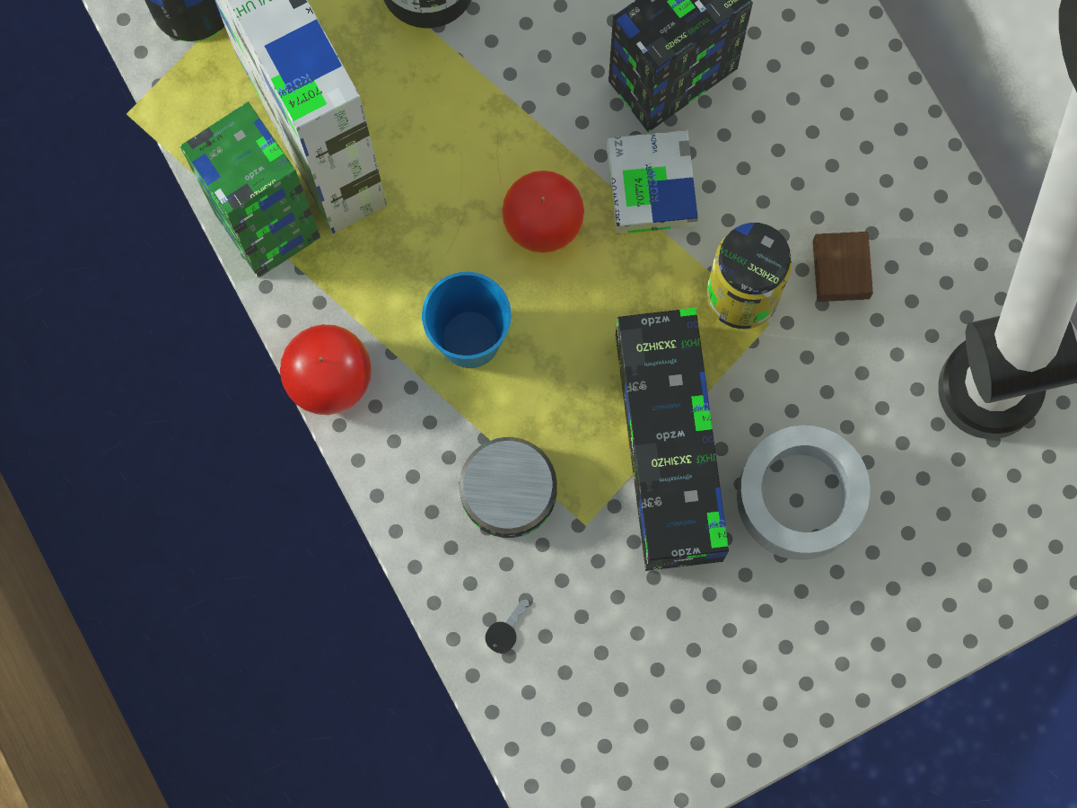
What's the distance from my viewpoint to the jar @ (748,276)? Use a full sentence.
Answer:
Seen from the camera, the jar @ (748,276) lies at a depth of 1.97 m.
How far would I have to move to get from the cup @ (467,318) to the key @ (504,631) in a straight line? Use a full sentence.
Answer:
The straight-line distance between the cup @ (467,318) and the key @ (504,631) is 0.28 m.
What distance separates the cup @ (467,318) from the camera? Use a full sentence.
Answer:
The cup @ (467,318) is at a depth of 2.10 m.
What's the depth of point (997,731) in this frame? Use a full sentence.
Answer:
From the viewpoint of this photo, point (997,731) is 2.63 m away.
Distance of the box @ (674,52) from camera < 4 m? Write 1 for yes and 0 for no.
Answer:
1
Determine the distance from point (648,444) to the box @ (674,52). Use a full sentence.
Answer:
A straight line from point (648,444) to the box @ (674,52) would be 0.33 m long.
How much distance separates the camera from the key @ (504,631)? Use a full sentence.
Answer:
The distance between the camera and the key @ (504,631) comes out to 2.05 m.
